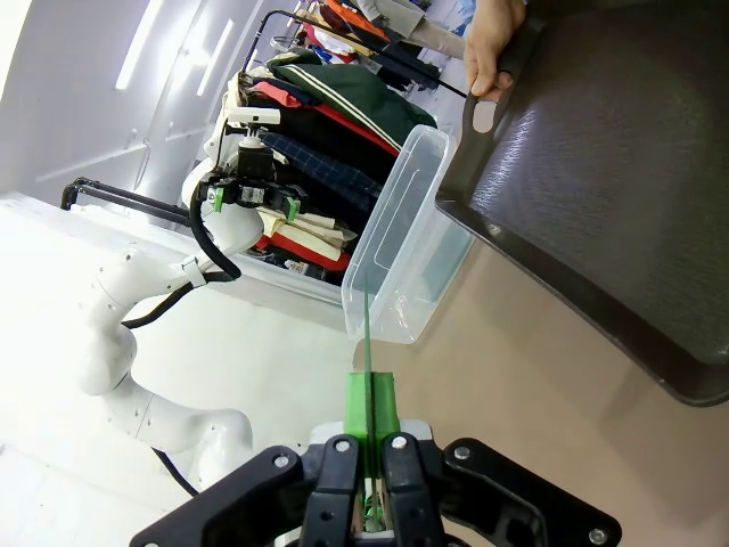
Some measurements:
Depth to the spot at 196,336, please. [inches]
70.7 inches.

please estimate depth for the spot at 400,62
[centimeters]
297.3 centimeters.

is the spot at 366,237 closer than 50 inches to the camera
Yep.

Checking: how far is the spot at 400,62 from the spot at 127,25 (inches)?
83.8 inches.

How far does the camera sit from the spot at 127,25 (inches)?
83.6 inches.

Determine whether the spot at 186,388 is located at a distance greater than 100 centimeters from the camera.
Yep.

